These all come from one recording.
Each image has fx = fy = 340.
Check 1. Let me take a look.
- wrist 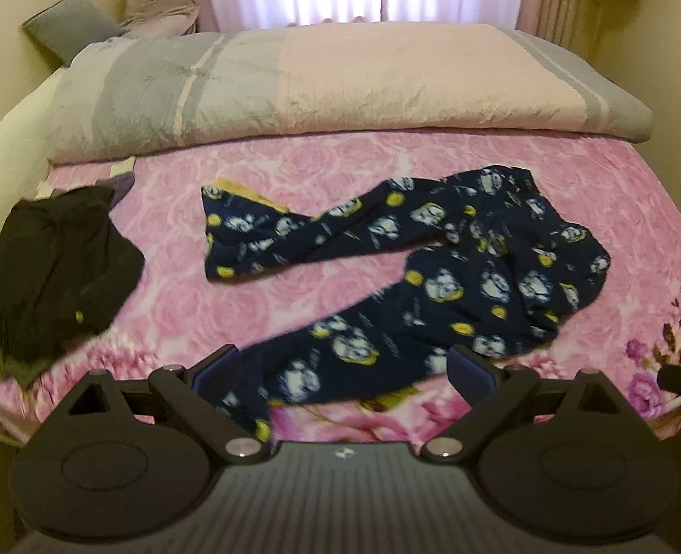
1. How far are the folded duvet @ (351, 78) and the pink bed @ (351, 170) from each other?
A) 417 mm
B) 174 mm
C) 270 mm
C
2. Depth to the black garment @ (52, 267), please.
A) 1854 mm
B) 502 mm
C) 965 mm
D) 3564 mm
B
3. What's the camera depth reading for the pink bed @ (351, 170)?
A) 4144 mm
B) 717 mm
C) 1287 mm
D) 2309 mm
B
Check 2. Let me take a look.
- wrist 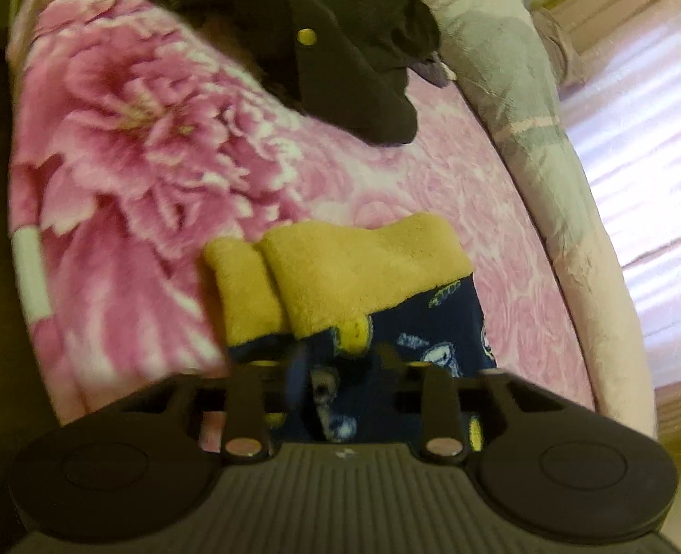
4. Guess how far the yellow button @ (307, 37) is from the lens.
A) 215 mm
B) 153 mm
A
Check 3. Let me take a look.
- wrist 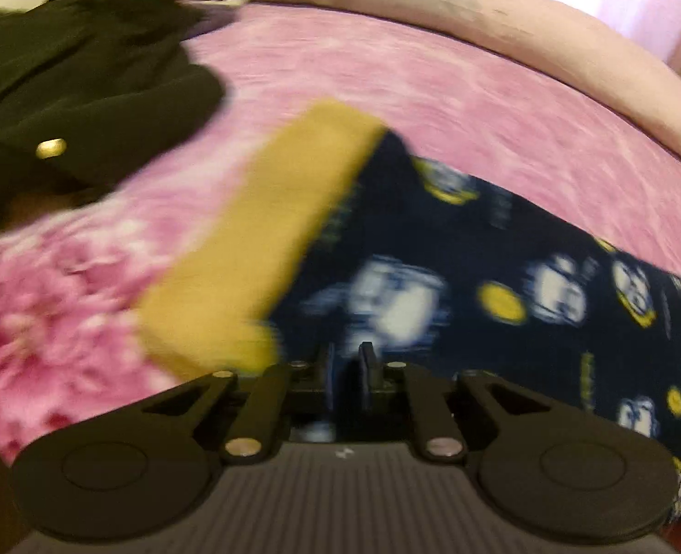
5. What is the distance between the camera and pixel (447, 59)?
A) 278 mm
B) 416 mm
B
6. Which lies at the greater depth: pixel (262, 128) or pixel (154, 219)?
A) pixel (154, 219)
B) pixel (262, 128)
B
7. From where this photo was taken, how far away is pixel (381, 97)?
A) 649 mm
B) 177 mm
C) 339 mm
C
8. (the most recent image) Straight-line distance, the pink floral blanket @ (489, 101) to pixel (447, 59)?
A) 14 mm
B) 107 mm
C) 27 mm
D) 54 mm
B
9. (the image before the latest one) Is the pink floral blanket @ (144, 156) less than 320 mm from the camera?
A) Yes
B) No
A
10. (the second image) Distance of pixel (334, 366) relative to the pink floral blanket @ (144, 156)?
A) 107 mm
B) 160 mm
B
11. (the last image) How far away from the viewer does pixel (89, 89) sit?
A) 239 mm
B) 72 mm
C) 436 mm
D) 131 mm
A
